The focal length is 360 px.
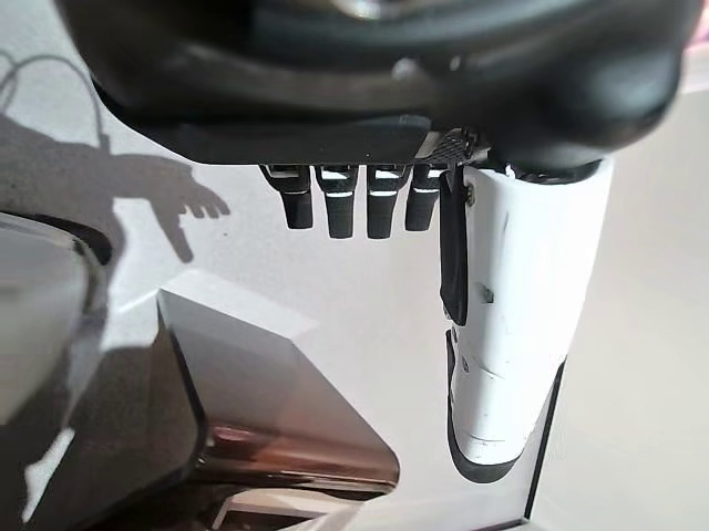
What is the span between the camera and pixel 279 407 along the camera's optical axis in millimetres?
384

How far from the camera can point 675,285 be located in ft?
3.73

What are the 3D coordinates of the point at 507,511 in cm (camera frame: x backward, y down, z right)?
(-135.1, 93.6, 54.1)

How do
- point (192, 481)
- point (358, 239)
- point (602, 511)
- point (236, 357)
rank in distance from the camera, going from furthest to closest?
point (602, 511), point (358, 239), point (236, 357), point (192, 481)

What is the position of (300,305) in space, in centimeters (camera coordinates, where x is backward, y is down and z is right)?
(-74.5, 9.3, -12.8)

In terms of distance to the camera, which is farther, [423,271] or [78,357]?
[423,271]

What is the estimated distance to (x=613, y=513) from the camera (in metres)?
1.18

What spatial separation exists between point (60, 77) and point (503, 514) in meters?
1.72

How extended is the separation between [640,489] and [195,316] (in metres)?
1.41

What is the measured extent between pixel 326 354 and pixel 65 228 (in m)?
0.51

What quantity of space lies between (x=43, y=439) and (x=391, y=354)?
66.1 centimetres

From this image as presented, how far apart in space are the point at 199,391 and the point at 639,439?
1394 mm

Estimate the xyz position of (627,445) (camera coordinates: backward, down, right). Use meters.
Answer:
(-1.179, 0.602, 0.862)

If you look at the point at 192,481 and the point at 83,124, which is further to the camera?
the point at 83,124

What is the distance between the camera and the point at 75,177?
0.51 metres

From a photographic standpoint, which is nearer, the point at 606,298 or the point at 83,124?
the point at 83,124

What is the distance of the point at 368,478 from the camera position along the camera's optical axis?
0.40 m

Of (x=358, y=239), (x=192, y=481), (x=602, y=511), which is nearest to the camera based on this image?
(x=192, y=481)

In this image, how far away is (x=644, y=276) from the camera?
1.21 m

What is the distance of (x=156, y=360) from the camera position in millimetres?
579

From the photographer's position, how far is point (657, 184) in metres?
1.21

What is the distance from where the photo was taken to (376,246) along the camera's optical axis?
0.85 metres

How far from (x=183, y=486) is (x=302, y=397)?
18.6cm
